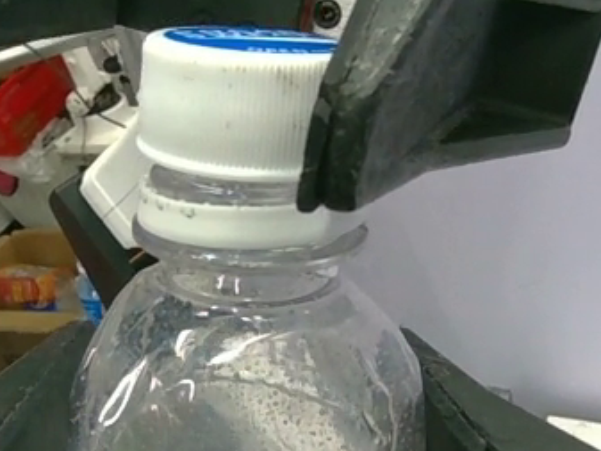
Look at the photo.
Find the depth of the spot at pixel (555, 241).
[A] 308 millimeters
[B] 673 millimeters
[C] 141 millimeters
B
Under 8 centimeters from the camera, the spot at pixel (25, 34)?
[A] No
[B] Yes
A
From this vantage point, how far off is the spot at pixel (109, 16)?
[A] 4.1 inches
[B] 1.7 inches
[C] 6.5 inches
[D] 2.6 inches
C
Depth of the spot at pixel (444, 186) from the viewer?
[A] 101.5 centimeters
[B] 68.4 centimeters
B
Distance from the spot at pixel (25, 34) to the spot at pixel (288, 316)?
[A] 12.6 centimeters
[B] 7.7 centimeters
B
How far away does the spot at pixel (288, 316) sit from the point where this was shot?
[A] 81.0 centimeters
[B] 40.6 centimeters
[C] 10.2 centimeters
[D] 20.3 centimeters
C
